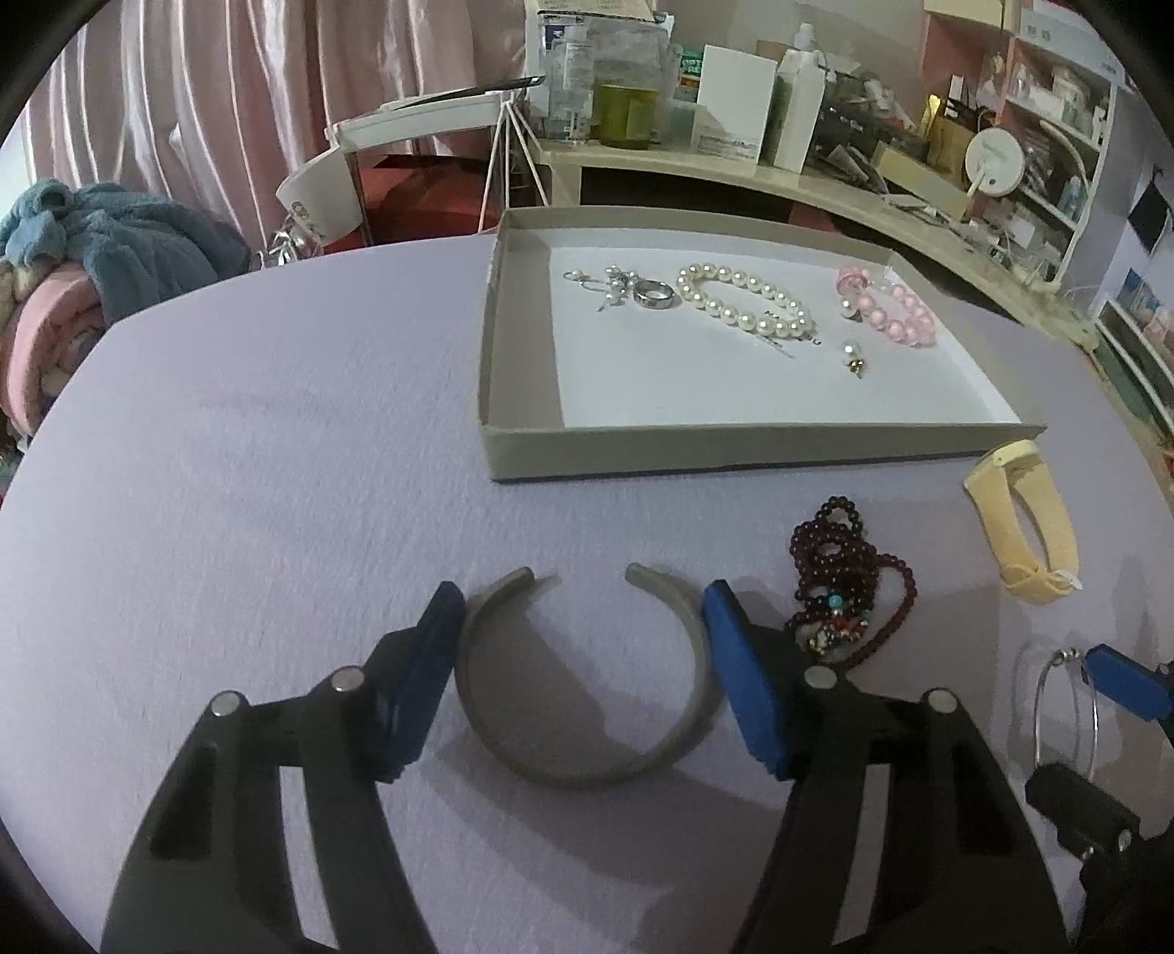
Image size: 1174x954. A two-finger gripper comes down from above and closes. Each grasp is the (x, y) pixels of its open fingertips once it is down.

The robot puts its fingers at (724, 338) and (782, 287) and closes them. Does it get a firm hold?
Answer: Yes

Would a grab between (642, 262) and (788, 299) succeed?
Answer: No

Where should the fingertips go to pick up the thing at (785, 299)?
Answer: [[672, 273], [817, 337]]

